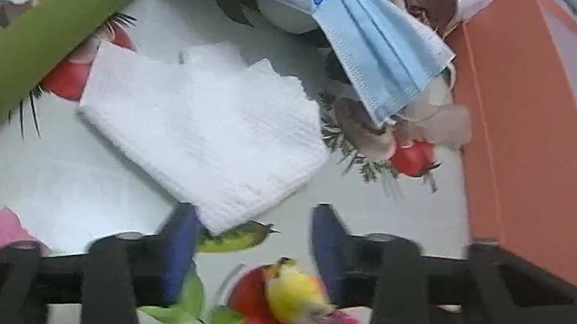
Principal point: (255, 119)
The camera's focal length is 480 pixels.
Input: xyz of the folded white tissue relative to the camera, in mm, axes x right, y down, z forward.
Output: (-28, 15, 276)
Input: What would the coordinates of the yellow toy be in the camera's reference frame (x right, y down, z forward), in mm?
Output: (20, 95, 229)
